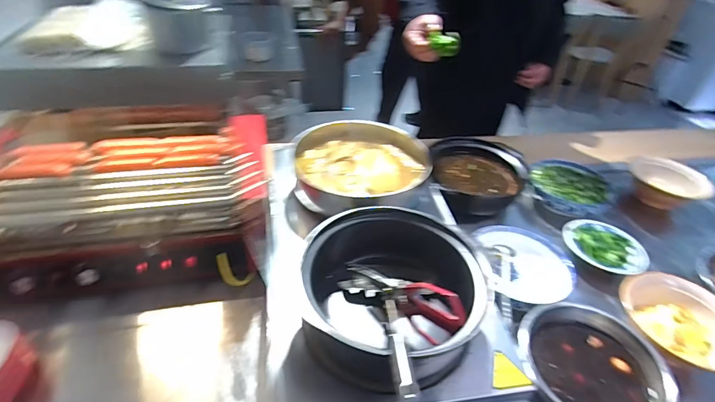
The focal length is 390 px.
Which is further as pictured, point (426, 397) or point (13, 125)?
point (13, 125)

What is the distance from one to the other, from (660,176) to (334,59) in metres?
1.767

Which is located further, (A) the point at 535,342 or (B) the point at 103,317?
(B) the point at 103,317

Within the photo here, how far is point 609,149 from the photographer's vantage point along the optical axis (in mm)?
1260

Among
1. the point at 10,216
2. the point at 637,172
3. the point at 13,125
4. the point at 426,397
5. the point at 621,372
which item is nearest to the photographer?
the point at 426,397

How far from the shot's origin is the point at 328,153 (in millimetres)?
894

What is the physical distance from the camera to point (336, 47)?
2.308m

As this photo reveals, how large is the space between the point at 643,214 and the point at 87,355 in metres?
1.429

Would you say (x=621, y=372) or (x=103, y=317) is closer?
(x=621, y=372)

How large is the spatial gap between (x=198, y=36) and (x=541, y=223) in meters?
0.901

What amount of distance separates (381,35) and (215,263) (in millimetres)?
1763

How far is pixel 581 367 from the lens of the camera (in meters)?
0.678

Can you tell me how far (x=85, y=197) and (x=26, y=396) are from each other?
365 millimetres

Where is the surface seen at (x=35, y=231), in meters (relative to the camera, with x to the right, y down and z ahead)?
(-0.627, 0.060, 0.767)

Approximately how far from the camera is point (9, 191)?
0.747 metres

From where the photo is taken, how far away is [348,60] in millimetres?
2383

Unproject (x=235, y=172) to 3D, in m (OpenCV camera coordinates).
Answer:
(-0.271, -0.064, 0.876)

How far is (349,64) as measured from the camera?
7.848 feet

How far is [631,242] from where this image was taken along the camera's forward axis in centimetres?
90.7

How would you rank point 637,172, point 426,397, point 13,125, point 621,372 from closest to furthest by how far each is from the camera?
point 426,397, point 621,372, point 13,125, point 637,172

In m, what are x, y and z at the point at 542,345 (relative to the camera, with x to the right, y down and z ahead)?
(0.325, 0.253, 0.691)

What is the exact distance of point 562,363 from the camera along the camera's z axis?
680 mm

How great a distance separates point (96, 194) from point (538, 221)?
1038 millimetres
